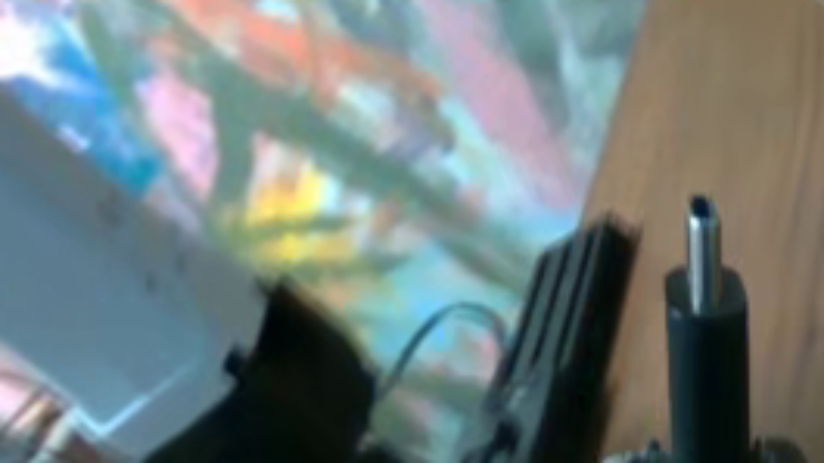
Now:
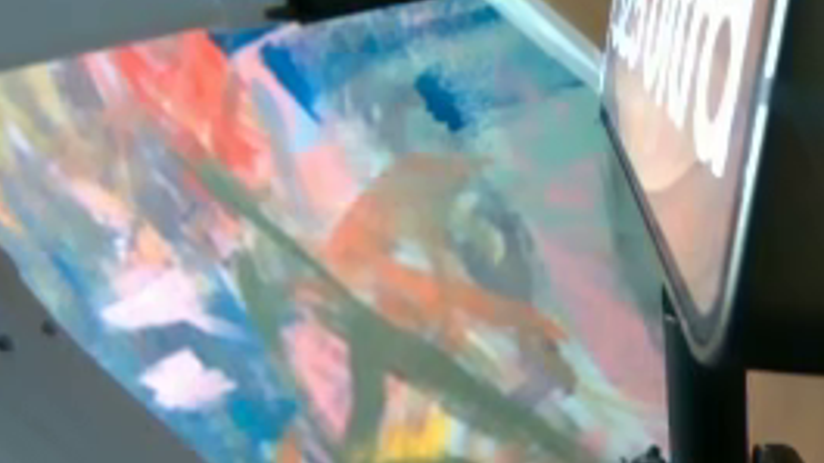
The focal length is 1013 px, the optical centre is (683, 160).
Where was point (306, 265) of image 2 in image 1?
[159, 15]
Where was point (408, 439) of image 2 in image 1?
[280, 198]
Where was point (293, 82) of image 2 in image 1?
out of view
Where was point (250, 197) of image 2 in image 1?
out of view
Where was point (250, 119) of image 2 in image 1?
out of view
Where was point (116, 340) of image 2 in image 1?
out of view
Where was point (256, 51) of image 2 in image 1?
out of view
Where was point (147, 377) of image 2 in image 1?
out of view
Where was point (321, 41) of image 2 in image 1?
out of view
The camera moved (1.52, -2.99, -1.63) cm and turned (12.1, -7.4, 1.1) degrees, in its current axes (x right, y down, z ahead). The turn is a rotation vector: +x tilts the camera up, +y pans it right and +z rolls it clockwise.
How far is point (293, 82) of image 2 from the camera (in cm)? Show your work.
Same point in image 1: out of view, so can't triangulate
Depth ~ 95.6 cm
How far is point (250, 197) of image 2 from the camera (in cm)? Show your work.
Same point in image 1: out of view, so can't triangulate
Depth ~ 104.7 cm
